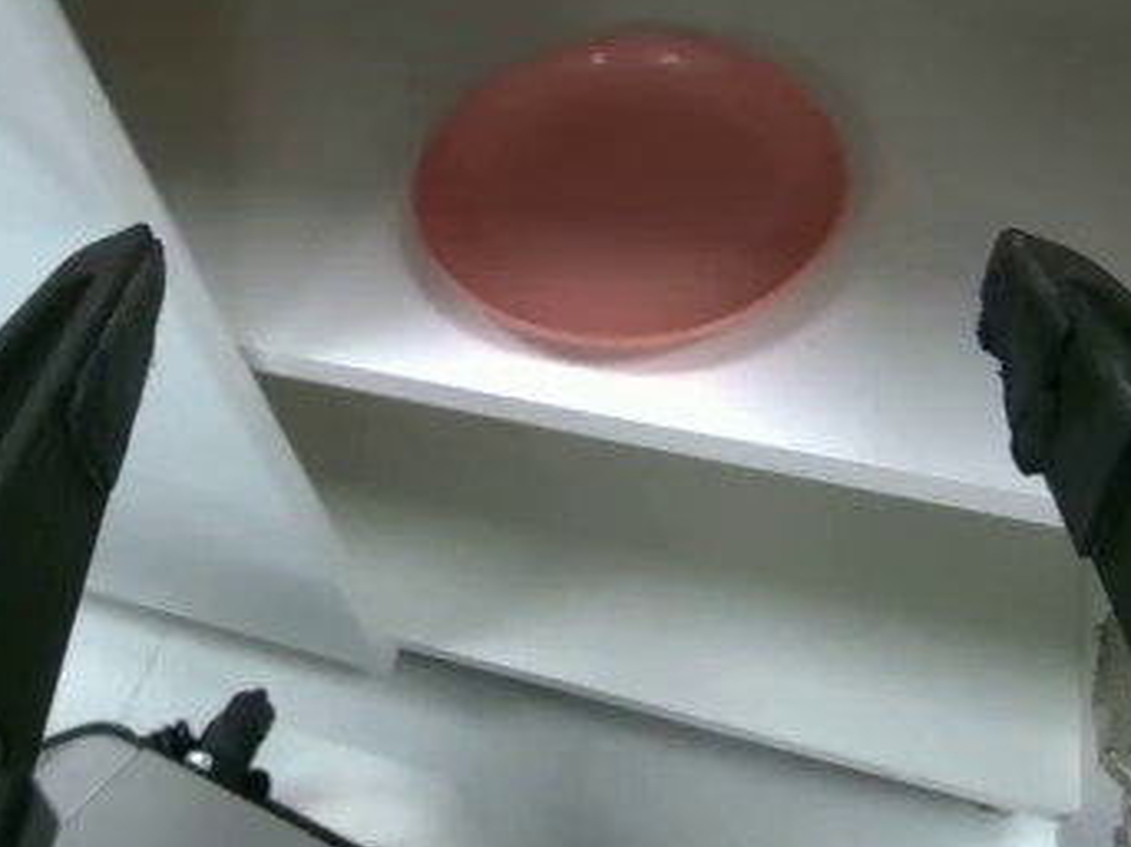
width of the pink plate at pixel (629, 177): 15.6 cm
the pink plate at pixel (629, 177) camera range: 41.0 cm
